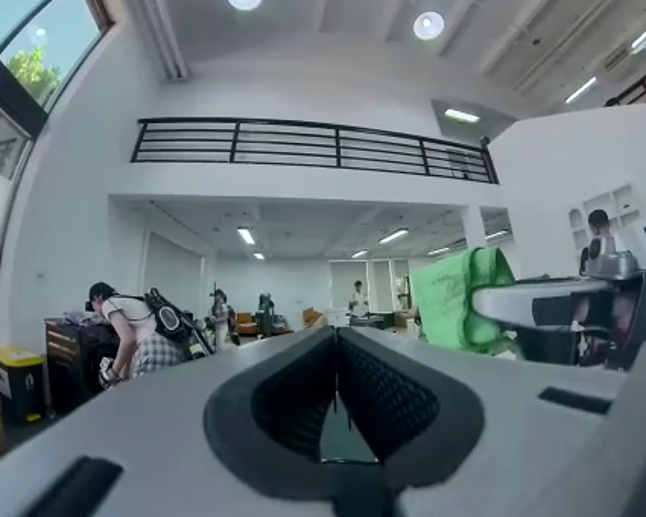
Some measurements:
<question>What depth does the camera see point (177,166) at?</question>
<answer>2.43 m</answer>
<question>What's the depth to point (421,204)?</question>
<answer>2.98 m</answer>
<question>I need the actual distance from point (476,180) to point (421,204), not the on-screen one.</question>
<answer>1.35 m</answer>
<question>How far off is point (537,230) from whoever took this picture?</question>
<answer>2.67 m</answer>
<question>Work out how far point (204,31) is from the camera's viewpoint.</question>
<answer>2.61 m</answer>
<question>Which has the larger distance to the camera, point (476,180) or point (376,189)?</question>
<answer>point (476,180)</answer>
<question>Please tell me the depth of point (336,76) as seen from the camera.</question>
<answer>3.19 m</answer>
